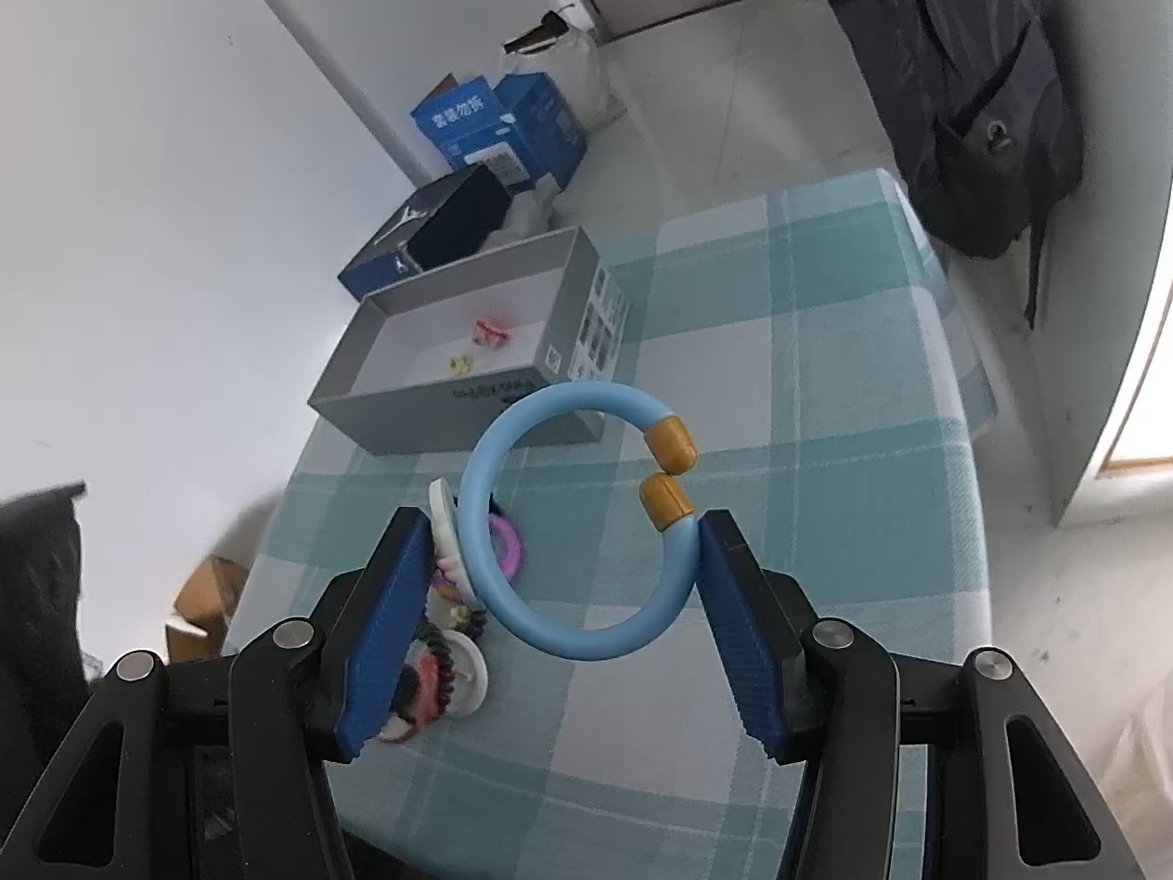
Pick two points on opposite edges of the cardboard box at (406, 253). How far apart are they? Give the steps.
Physical size ≈ 40.9 cm
Opposite edges: (355, 296), (496, 179)
Size in the image = √((496 − 355)² + (296 − 179)²) = 183 px
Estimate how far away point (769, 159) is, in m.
1.117
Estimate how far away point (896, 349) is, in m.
0.225
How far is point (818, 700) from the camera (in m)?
0.062
